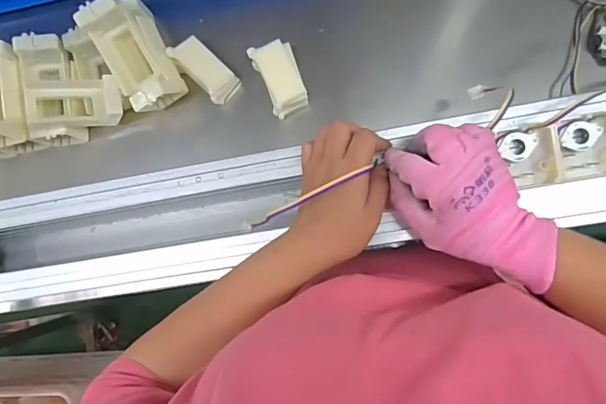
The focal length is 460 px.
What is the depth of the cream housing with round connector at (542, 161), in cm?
39.1
